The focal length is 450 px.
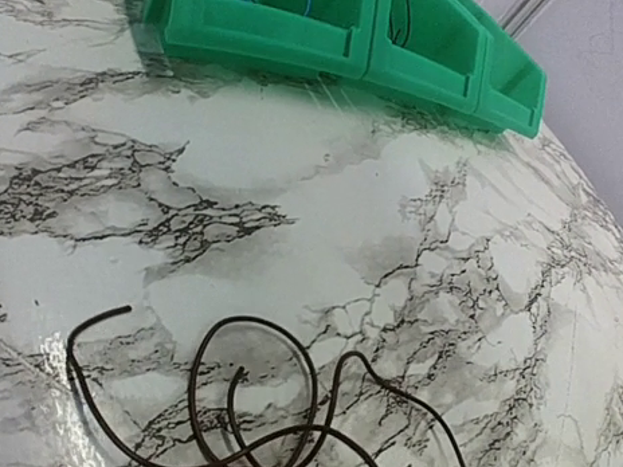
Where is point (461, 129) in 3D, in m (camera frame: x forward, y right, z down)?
(0.375, 0.130, -0.091)

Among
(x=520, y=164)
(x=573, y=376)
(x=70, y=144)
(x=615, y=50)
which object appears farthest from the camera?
(x=615, y=50)

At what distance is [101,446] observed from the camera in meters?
0.104

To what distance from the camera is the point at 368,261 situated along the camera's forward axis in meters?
0.205

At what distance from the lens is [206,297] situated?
0.495ft

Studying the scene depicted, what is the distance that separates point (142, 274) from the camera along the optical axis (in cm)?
14.3

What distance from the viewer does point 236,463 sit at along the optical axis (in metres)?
0.121

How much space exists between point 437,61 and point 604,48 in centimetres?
44.2

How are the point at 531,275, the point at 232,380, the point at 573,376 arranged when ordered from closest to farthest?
the point at 232,380
the point at 573,376
the point at 531,275

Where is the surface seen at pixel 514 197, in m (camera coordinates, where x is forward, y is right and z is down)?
(0.348, 0.167, -0.031)

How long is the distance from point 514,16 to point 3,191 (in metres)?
0.775

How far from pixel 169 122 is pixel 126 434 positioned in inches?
5.34

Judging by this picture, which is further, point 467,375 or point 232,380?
point 467,375

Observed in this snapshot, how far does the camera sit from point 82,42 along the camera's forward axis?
0.198 m

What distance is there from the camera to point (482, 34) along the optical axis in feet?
1.029

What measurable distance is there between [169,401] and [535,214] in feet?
1.108

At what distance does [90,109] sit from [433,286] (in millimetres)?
180

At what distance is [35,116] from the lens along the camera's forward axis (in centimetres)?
15.7

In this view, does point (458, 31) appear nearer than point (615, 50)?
Yes

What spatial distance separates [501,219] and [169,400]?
0.266 meters

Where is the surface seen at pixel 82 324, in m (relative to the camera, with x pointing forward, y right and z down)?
(0.122, -0.068, 0.026)

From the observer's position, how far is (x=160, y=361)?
5.05 inches

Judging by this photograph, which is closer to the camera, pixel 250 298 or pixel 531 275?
pixel 250 298
